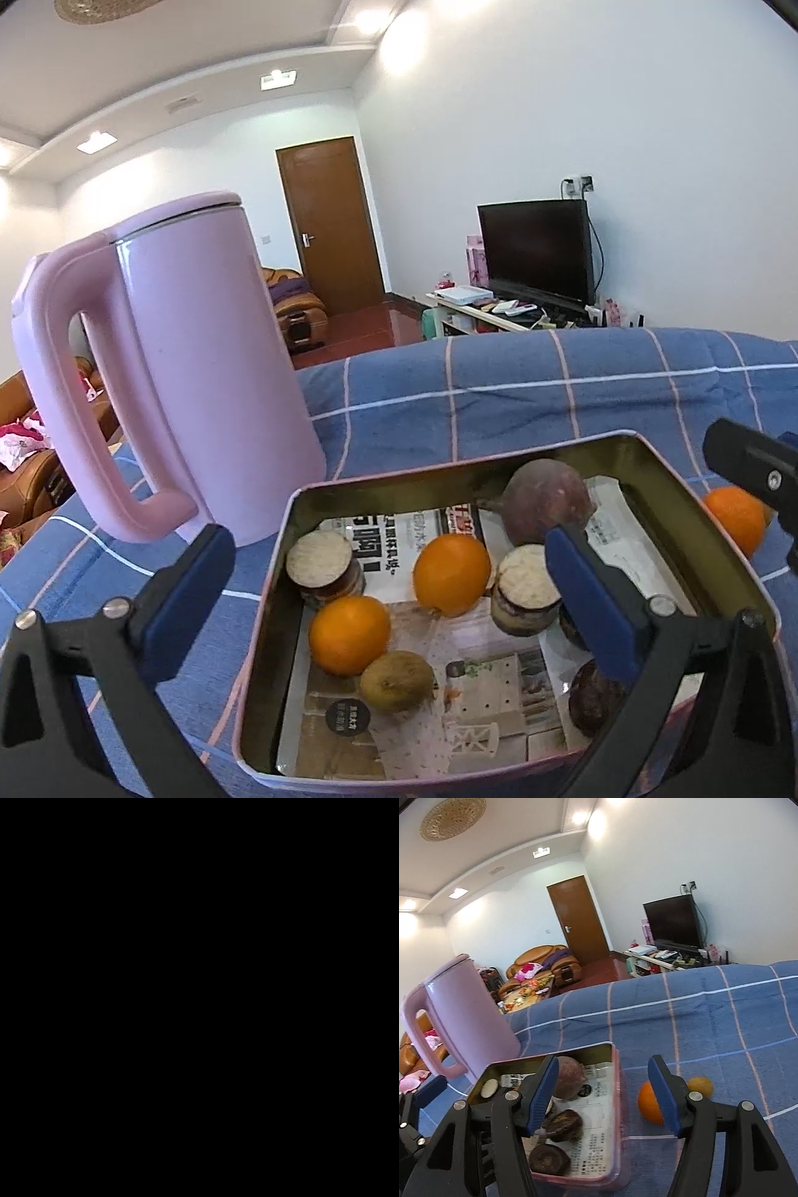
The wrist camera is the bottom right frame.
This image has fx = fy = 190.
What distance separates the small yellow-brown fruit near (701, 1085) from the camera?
around 5.5 in
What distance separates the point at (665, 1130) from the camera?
around 5.1 in
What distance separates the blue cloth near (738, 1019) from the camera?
around 7.7 in
